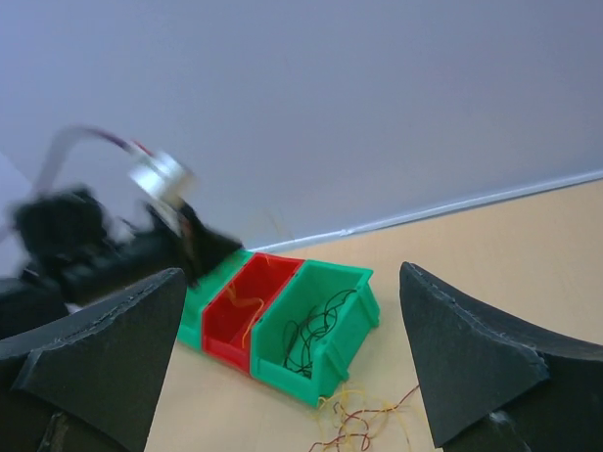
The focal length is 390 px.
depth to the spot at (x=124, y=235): 16.3 inches
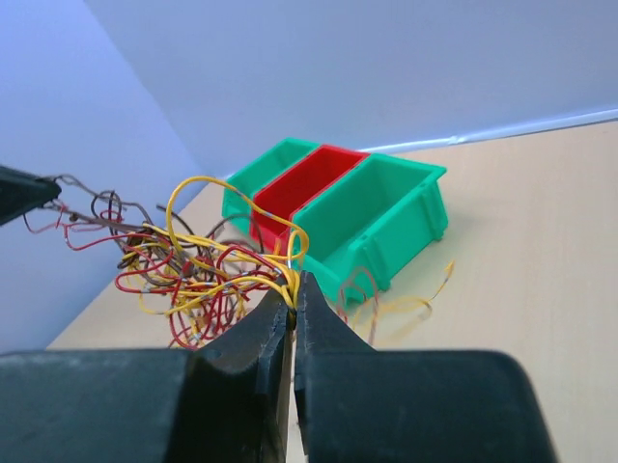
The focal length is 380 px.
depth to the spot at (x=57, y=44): 27.9 inches
